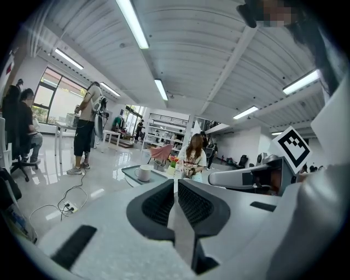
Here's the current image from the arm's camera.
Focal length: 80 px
Operator: Depth to the cup at (144, 172), please. (in feet)
Robot: 1.7 ft
Operator: hey which is further back, the surface at (179, 126) or the surface at (197, 153)
Robot: the surface at (179, 126)
Operator: How far does the camera sit from the surface at (252, 141)? (in feet)
Robot: 11.7 ft
Operator: Between the surface at (168, 84) and the surface at (106, 163), which is further from where the shot was taken?
Robot: the surface at (168, 84)
Operator: How far does the cup at (144, 172) sit from the surface at (252, 141)? (in feet)
Robot: 17.5 ft
Operator: checking depth order, the surface at (217, 100) or the surface at (178, 99) nearer the camera?
Robot: the surface at (217, 100)
Operator: I'd like to know the distance between the surface at (179, 126) and the surface at (217, 100). (in feet)
Robot: 7.1 ft
